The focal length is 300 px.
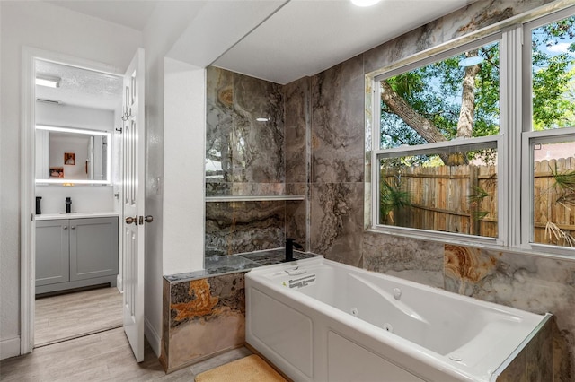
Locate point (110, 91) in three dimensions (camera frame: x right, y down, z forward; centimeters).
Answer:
(-207, -117, 349)

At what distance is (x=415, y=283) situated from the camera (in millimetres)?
2020

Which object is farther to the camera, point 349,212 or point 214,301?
point 349,212

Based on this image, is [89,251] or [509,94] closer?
[509,94]

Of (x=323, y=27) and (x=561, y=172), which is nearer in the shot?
(x=561, y=172)

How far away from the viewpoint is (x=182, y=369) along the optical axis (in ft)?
6.54

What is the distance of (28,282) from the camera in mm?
2240

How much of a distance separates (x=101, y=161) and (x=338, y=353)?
4.07 metres

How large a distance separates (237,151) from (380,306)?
181 centimetres

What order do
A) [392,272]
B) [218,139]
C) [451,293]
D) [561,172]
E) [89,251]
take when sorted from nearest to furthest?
[561,172]
[451,293]
[392,272]
[218,139]
[89,251]

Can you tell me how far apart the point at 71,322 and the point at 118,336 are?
62cm

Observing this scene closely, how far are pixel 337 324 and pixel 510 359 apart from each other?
72 cm

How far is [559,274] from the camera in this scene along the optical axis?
146 cm

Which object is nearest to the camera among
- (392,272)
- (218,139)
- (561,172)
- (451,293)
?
(561,172)

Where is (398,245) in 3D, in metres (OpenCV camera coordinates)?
(0.80, 0.39, 2.15)

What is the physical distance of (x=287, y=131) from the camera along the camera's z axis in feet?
10.3

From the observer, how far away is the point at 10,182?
86.1 inches

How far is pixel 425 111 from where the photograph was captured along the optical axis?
2154 mm

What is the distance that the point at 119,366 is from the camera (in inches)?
80.3

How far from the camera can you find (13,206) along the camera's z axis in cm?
220

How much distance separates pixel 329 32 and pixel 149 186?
1.83 m

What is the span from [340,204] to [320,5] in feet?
4.91

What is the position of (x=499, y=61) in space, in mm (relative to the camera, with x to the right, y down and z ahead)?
(1255, -767, 1756)
